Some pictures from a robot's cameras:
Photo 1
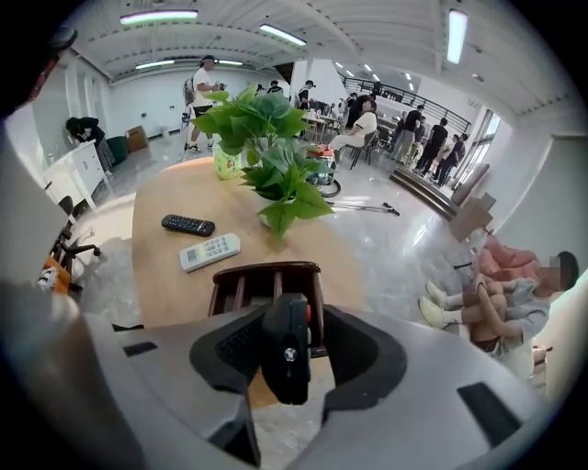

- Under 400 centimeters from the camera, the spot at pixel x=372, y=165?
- Yep.
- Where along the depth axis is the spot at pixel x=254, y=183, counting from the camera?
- About 28.4 centimeters.
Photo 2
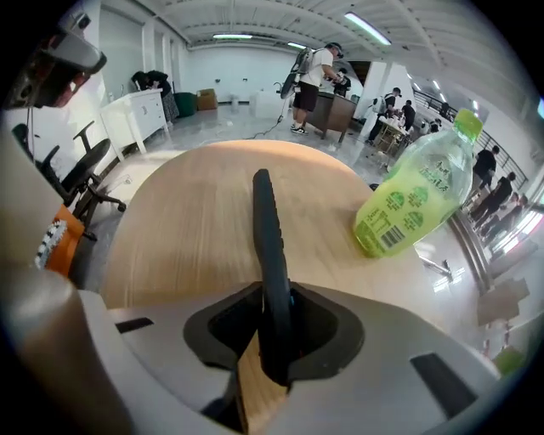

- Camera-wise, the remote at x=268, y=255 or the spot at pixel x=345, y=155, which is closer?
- The remote at x=268, y=255.
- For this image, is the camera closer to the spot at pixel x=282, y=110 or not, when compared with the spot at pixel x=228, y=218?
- Nope.
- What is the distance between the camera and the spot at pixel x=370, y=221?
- About 13.6 centimeters.
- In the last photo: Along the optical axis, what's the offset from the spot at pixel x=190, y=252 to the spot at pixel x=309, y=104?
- About 135.4 centimeters.
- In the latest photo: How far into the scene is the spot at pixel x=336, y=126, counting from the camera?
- About 169.4 centimeters.
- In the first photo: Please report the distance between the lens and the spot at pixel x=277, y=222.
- About 27.1 centimeters.
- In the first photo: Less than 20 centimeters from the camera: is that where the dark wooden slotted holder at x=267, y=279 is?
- Yep.
